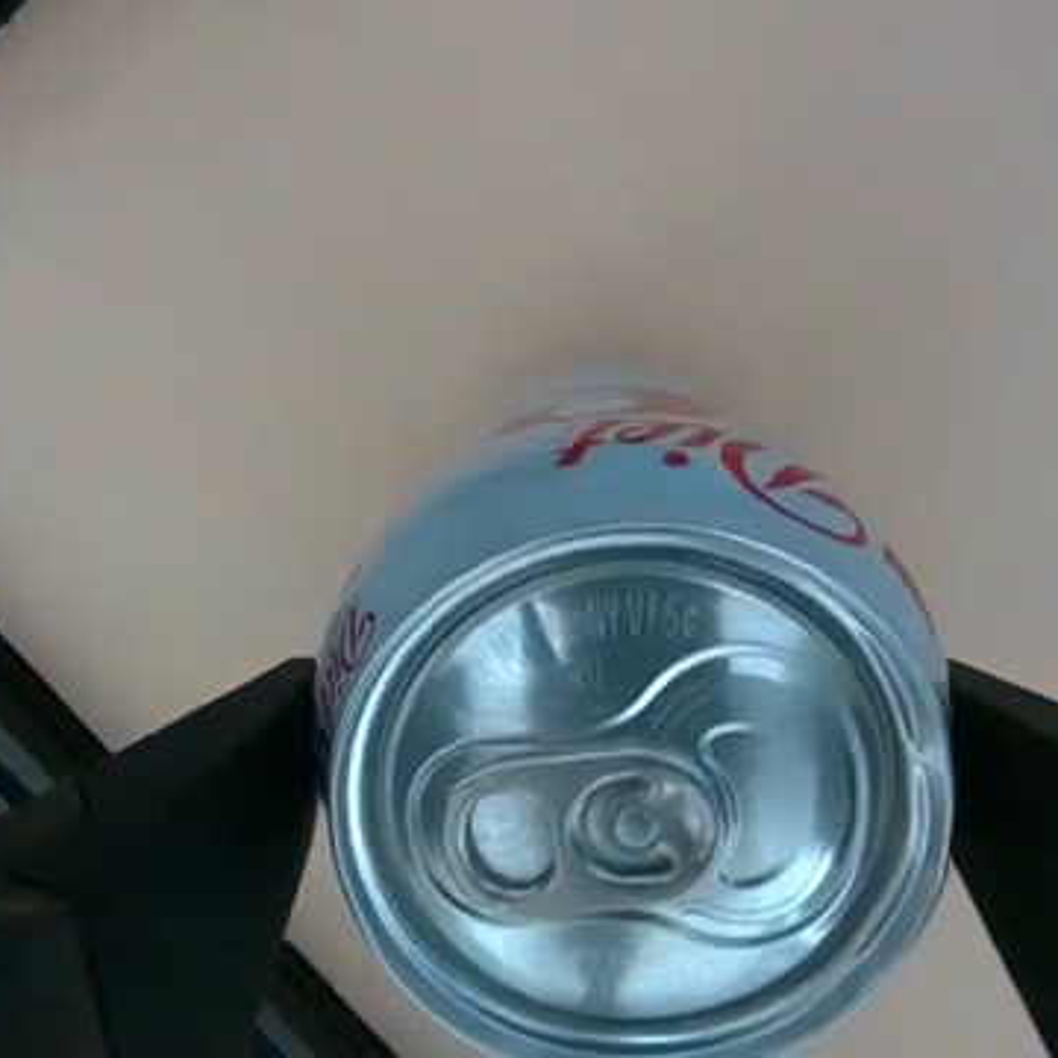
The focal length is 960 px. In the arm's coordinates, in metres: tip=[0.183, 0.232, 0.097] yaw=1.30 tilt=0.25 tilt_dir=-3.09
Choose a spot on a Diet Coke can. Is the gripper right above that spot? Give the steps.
Diet Coke can: pixel (630, 777)
Spot straight below the gripper: (622, 704)
Offset right in the image: about 0.001 m
Offset up in the image: about 0.001 m
Image right, in the arm's axes = (cos(yaw), sin(yaw)) = (cos(1.30), sin(1.30)) = (0.267, 0.964)
Image up, in the arm's axes = (-sin(yaw), cos(yaw)) = (-0.964, 0.267)
Move = offset right * image right + offset up * image up = 0.001 * (0.267, 0.964) + 0.001 * (-0.964, 0.267) = (-0.001, 0.001) m
Goal = tip + move = (0.183, 0.232) + (-0.001, 0.001) = (0.182, 0.233) m
Length of the move = sqrt((-0.001)^2 + 0.001^2) = 0.001 m
Lined up (within 0.02 m)? 0.001 < 0.02, so yes
